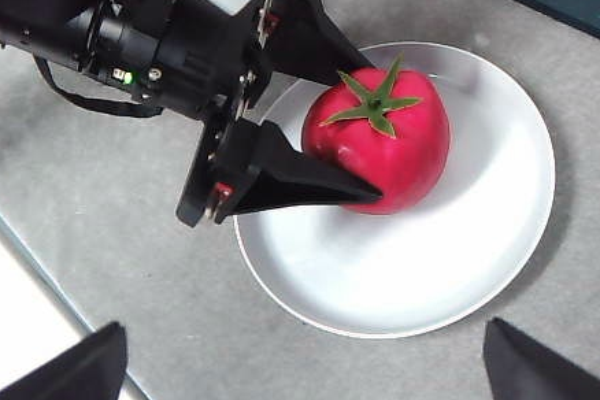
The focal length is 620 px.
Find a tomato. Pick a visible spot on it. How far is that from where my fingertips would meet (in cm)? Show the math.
Where the fingertips would meet: pixel (310, 339), depth ~ 12.3 cm
Tomato: pixel (380, 139), depth ~ 30.3 cm
Forward = object depth - fingertip depth = 30.3 - 12.3 = 18.0 cm
Right of the fingertips ~ 3.6 cm
Down from the fingertips ~ -5.5 cm
Straight-line distance = sqrt(forward**2 + right**2 + down**2) = sqrt(18.0**2 + 3.6**2 + (-5.5)**2) = 19.2 cm
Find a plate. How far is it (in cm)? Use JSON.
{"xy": [459, 250], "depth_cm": 33.7}
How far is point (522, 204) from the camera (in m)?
0.333
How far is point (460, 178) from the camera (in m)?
0.353
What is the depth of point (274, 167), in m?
0.284
